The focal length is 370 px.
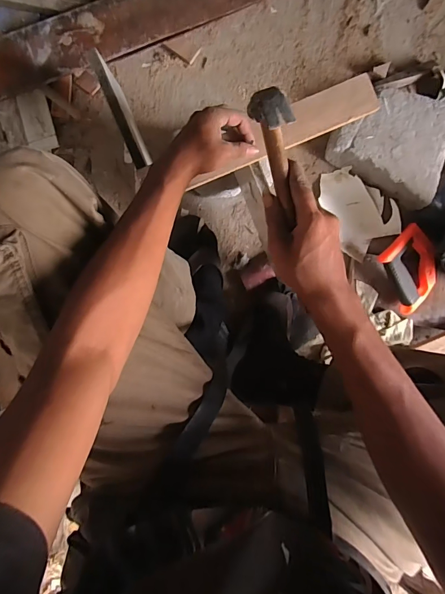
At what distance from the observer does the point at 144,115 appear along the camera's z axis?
2.259 feet

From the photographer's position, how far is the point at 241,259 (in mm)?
742

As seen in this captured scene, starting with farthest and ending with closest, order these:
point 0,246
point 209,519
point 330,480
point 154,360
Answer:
point 330,480 > point 154,360 > point 209,519 > point 0,246

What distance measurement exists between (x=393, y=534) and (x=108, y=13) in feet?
2.928

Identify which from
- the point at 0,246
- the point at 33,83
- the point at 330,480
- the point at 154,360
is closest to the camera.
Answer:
the point at 0,246

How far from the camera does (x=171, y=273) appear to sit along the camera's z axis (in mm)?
550

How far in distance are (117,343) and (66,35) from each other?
64.0 centimetres

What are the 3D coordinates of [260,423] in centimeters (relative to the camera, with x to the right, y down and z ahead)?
(4.1, 14.2, 46.5)

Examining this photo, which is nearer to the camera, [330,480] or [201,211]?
[330,480]

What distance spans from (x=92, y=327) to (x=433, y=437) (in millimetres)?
317

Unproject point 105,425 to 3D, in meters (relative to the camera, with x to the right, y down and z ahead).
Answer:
(-0.119, 0.125, 0.386)

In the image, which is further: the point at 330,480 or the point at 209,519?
the point at 330,480

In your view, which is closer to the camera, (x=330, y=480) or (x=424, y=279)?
(x=330, y=480)

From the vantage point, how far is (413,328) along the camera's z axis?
0.750 m

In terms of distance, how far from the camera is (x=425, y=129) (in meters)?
0.670

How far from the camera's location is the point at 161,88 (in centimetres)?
69.2

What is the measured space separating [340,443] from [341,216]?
16.99 inches

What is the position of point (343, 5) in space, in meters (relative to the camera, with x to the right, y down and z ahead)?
(0.248, -0.594, 0.696)

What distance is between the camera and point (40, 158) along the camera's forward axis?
13.04 inches

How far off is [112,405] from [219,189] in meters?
0.451

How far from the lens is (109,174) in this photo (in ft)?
2.331

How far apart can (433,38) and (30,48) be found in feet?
2.614

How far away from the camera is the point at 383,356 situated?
1.277ft
